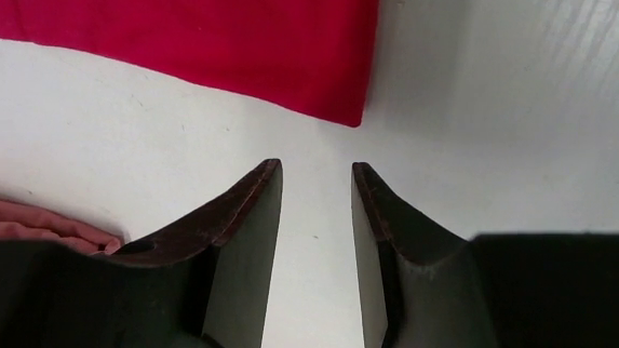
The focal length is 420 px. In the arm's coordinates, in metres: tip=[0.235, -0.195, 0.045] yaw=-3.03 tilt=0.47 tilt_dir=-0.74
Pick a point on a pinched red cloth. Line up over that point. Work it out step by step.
Pinched red cloth: at (13, 219)
Spot straight below the gripper: (341, 127)
Error right in the picture ≈ -0.252 m
Error up in the picture ≈ -0.128 m
Picture right, in the arm's axes = (cos(yaw), sin(yaw)) = (cos(-3.03), sin(-3.03)) = (-0.994, -0.111)
Picture up, in the arm's axes = (-sin(yaw), cos(yaw)) = (0.111, -0.994)
Move = error right * picture right + error up * picture up = -0.252 * (-0.994, -0.111) + (-0.128) * (0.111, -0.994) = (0.236, 0.155) m
Goal = tip + move = (0.235, -0.195) + (0.236, 0.155) = (0.471, -0.040) m
Distance to move = sqrt(0.236^2 + 0.155^2) = 0.282 m
Lined up before the move (within 0.02 m)? 0.282 >= 0.02, so no
